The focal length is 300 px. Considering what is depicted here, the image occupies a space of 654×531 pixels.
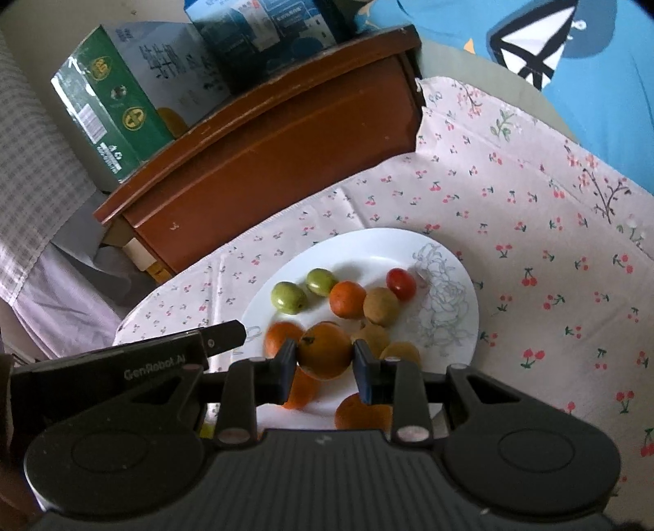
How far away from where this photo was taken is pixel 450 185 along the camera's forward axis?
0.980ft

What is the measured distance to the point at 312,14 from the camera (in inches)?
14.53

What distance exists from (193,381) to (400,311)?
0.574ft

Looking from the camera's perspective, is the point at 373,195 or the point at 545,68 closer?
the point at 545,68

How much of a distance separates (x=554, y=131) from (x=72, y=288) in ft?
2.479

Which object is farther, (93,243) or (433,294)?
(93,243)

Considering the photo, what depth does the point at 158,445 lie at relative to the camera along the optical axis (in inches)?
1.89

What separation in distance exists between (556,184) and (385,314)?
169 mm

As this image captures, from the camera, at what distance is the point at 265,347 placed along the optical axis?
0.251 meters

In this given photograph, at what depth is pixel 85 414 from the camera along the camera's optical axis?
0.167 ft

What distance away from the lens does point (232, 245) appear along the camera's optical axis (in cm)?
41.0

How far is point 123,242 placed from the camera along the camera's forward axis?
1.813 ft

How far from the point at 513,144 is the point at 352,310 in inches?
7.80

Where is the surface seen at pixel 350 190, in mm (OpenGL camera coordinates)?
(33, 104, -366)

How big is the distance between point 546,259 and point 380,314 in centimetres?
14.1

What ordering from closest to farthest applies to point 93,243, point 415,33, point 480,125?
point 480,125, point 415,33, point 93,243

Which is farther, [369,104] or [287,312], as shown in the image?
[369,104]

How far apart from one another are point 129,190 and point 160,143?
7.9 cm

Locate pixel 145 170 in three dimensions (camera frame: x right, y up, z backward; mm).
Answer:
(-222, 131, -317)

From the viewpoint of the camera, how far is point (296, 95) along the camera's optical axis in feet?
1.006

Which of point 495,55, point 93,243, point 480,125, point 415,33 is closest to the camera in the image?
point 495,55

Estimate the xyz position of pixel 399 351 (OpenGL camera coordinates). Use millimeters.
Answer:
(46, -46, -177)

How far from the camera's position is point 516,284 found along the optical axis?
0.636ft
